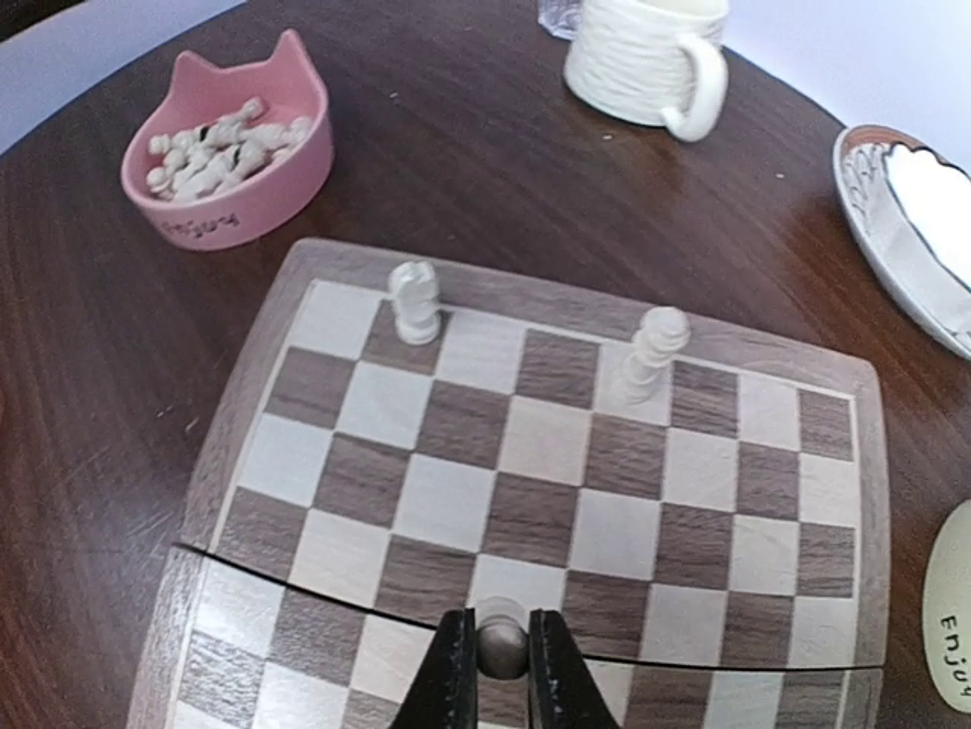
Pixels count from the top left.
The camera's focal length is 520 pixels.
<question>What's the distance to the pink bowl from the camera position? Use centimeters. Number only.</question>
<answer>26.3</answer>
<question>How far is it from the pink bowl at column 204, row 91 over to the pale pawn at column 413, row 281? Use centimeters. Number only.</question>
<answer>23.4</answer>
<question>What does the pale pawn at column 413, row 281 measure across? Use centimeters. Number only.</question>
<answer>1.6</answer>
